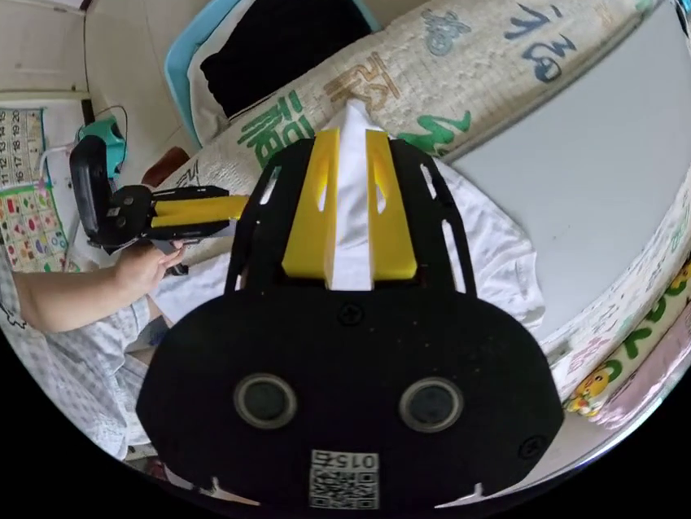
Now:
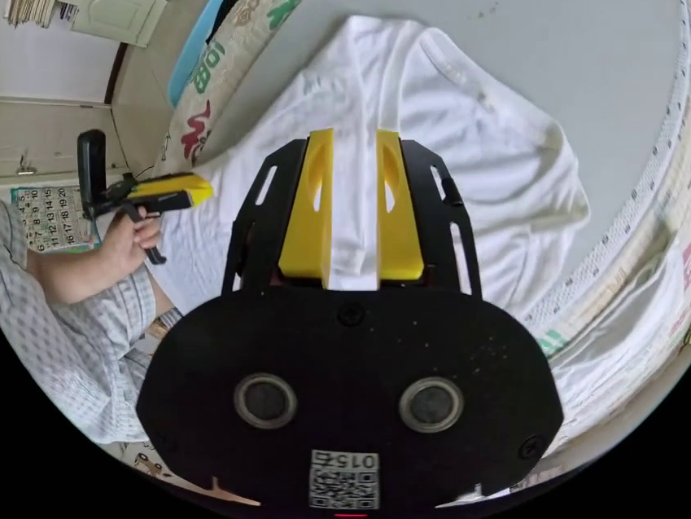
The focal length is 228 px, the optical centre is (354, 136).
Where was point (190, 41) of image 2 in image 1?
[213, 6]
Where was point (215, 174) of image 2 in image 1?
hidden
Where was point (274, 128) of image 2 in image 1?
hidden
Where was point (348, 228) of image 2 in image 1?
hidden
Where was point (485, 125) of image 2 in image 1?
[513, 297]
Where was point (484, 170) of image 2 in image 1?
hidden
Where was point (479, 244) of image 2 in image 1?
hidden
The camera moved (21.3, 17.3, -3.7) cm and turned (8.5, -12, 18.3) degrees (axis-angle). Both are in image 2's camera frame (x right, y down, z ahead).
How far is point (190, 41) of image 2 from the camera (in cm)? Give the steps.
Match in image 1: (213, 6)
Lens distortion: too large to triangulate
Estimated depth: about 59.8 cm
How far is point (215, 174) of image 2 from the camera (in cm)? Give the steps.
Match in image 1: hidden, so can't triangulate
Estimated depth: about 26.5 cm
